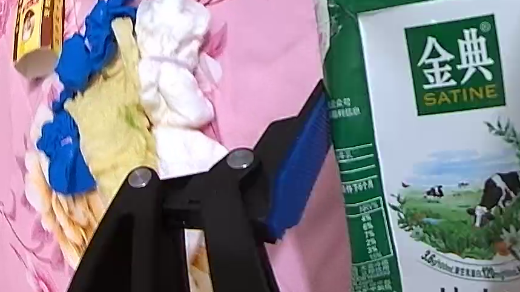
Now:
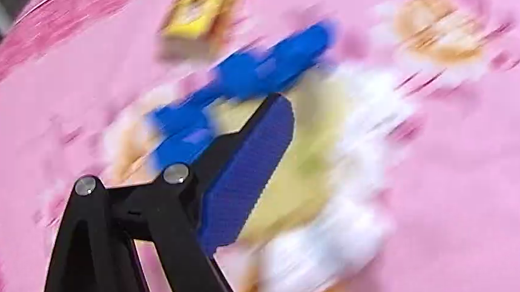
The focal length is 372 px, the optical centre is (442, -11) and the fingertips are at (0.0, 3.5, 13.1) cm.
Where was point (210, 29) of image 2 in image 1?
[45, 34]
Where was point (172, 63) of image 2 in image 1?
[39, 84]
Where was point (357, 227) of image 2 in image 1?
[192, 166]
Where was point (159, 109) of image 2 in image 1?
[41, 133]
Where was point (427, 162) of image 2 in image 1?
[240, 68]
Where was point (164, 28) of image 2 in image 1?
[15, 58]
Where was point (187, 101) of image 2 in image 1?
[53, 112]
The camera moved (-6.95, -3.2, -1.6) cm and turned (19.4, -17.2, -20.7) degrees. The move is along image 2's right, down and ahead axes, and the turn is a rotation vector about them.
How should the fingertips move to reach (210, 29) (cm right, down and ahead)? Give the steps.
Match in image 1: (45, 34)
Lens distortion: too large to triangulate
Estimated depth ≈ 25.5 cm
Right of the camera ≈ -18.6 cm
Down from the camera ≈ 3.2 cm
From the fingertips = (right, down, depth) - fingertips = (-18.6, 3.2, 25.5) - (0.0, 3.5, 13.1) = (-18.6, -0.3, 12.4) cm
Between the fingers? no
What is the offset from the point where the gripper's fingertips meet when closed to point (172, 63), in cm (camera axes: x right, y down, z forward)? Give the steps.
Match in image 1: (39, 84)
Lens distortion: too large to triangulate
Estimated depth ≈ 25.4 cm
Right of the camera ≈ -23.2 cm
Down from the camera ≈ 6.4 cm
From the fingertips = (right, down, depth) - fingertips = (-23.2, 6.4, 25.4) - (0.0, 3.5, 13.1) = (-23.2, 2.9, 12.3) cm
Between the fingers? no
